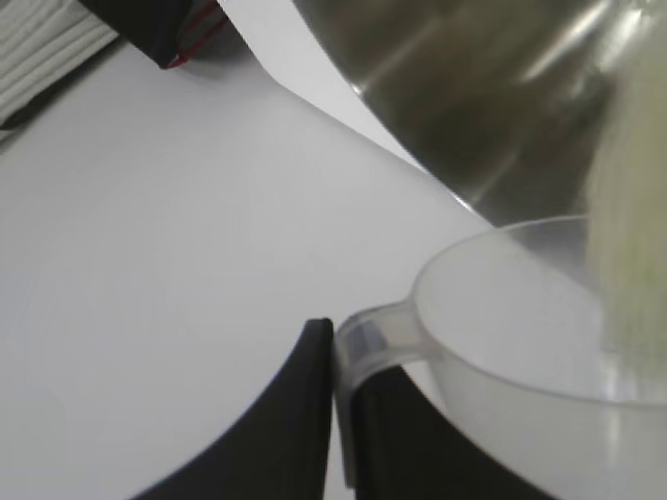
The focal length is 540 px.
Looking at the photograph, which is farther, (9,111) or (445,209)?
(9,111)

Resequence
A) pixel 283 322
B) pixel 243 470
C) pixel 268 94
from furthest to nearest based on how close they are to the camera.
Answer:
pixel 268 94
pixel 283 322
pixel 243 470

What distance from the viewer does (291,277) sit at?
56.8 cm

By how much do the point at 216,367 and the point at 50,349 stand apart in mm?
211

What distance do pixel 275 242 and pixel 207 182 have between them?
0.511 feet

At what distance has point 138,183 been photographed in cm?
73.8

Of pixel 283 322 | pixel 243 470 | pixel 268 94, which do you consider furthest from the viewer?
pixel 268 94

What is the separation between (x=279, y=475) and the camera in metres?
0.065

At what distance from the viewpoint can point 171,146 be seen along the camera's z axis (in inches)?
30.08

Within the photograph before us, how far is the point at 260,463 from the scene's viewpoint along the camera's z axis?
68 millimetres

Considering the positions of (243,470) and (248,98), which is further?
(248,98)

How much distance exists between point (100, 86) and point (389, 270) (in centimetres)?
65.3

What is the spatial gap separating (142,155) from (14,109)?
0.296 meters

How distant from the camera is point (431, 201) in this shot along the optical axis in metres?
0.561

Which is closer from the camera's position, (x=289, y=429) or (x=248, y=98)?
(x=289, y=429)

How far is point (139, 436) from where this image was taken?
20.16 inches

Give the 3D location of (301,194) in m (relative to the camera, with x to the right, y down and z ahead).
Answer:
(-0.045, -0.049, 0.631)

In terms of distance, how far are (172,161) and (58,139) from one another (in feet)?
0.804

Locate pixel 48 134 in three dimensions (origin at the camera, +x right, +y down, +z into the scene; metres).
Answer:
(-0.467, -0.162, 0.868)

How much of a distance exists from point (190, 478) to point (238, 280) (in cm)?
53.4

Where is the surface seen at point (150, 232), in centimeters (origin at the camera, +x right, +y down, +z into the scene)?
(-23.6, -0.4, 67.4)

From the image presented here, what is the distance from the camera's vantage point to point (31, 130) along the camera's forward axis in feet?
2.922

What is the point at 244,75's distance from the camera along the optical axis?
31.73 inches
